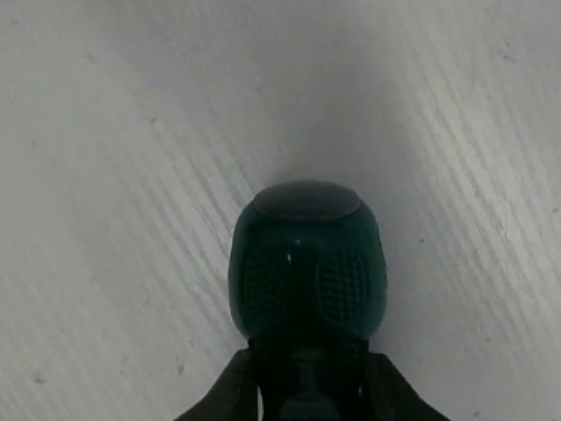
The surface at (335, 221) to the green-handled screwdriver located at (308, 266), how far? 10 mm
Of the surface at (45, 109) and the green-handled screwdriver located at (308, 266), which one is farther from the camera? the surface at (45, 109)
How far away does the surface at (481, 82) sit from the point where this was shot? 129 mm
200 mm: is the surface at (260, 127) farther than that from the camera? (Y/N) N
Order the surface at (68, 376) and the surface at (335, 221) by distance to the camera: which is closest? the surface at (335, 221)
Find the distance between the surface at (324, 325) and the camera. 117 mm
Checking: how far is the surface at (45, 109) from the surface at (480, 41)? 98 mm
